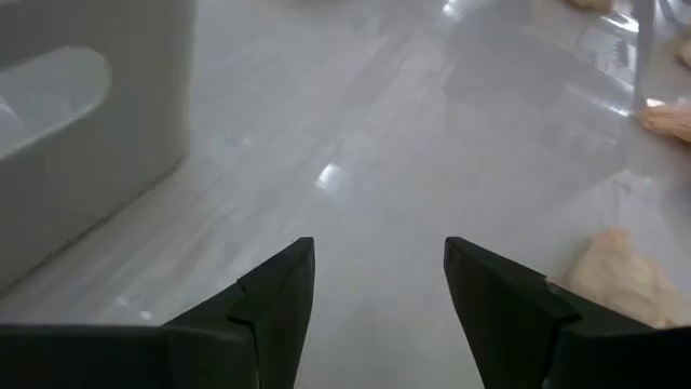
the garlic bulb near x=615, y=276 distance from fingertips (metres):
0.114
